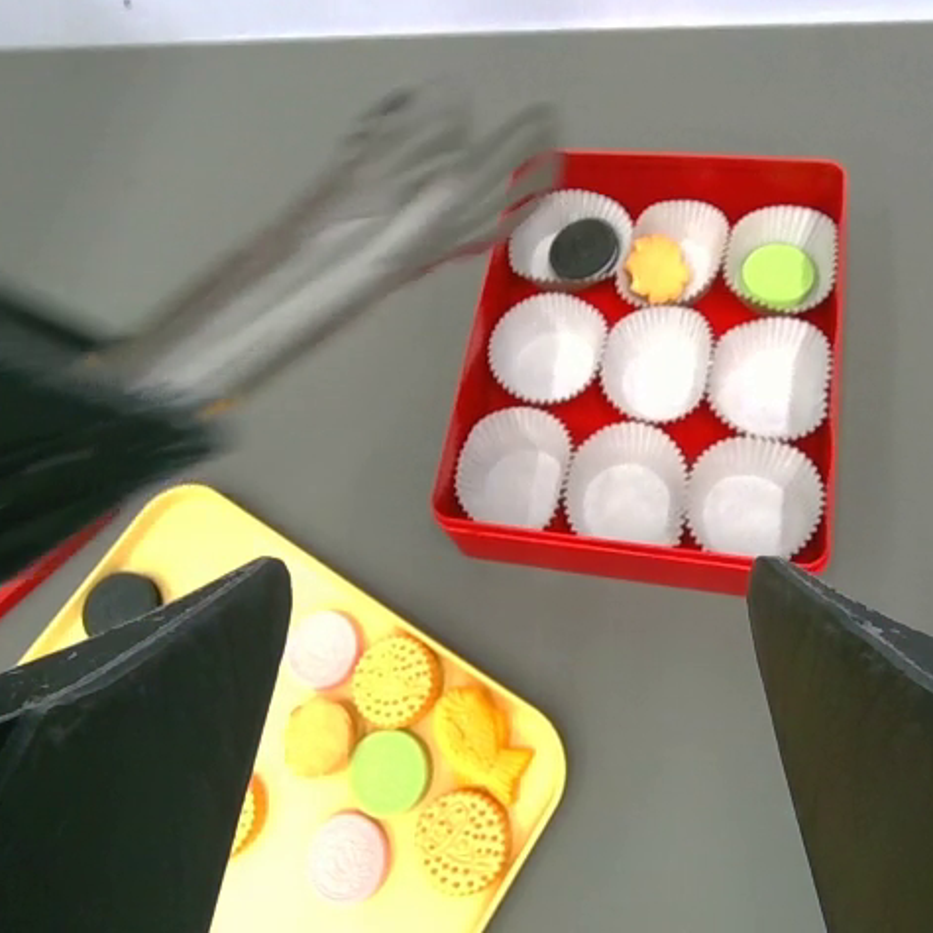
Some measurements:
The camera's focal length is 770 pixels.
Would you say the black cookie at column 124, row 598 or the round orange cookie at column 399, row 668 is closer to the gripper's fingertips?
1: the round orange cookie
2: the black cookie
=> 1
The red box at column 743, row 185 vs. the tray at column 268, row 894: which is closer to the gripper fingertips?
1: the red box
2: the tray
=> 2
